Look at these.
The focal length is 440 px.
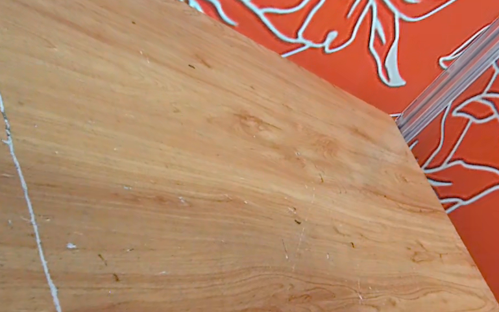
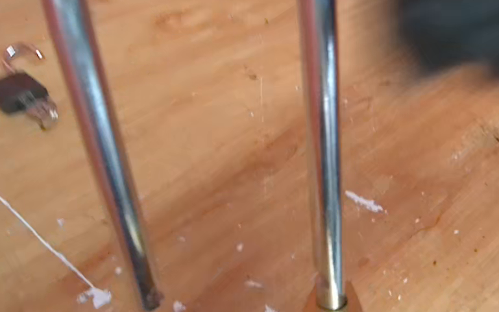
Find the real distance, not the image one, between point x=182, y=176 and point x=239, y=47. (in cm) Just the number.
15.5
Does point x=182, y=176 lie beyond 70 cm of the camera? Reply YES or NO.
NO
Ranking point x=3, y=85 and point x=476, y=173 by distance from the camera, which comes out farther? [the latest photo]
point x=3, y=85
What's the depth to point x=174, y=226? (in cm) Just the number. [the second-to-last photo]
28.8
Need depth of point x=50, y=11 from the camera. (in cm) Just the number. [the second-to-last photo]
35.9
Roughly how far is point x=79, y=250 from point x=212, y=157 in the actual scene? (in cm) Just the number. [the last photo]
10.5
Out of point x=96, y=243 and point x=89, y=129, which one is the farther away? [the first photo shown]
point x=89, y=129
